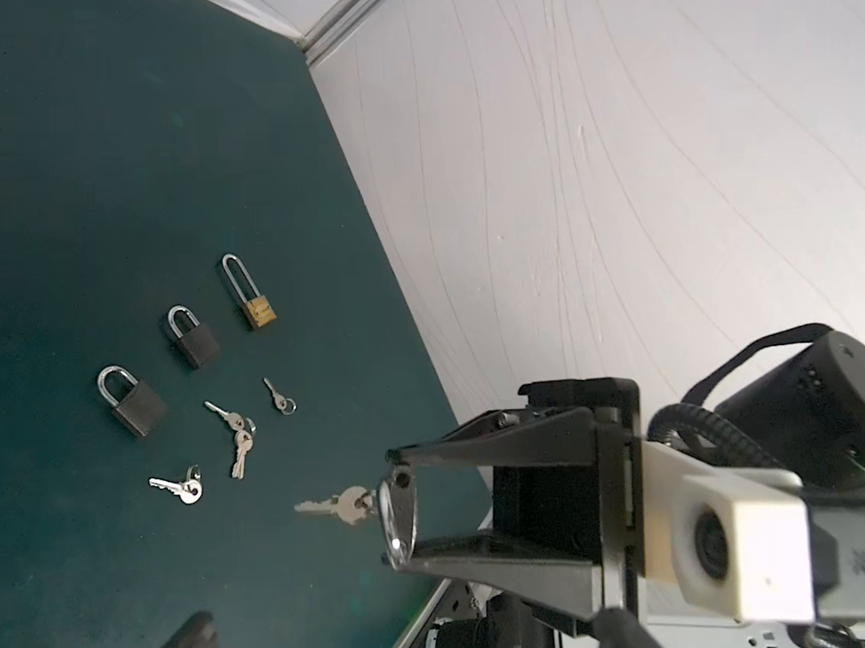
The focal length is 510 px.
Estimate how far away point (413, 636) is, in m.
0.536
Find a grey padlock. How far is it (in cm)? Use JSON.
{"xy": [131, 405], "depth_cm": 36.8}
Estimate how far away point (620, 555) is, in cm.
20.1
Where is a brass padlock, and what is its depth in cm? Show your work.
Position in the image: (252, 300)
Edge pixels: (226, 254), (265, 325)
Apparent span = sqrt((265 - 226)**2 + (325 - 254)**2) = 81 px
Real span ~ 7.7 cm
Distance from the camera = focal length * real span / apparent span = 510 * 7.7 / 81 = 48.5 cm
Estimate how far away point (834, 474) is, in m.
0.218
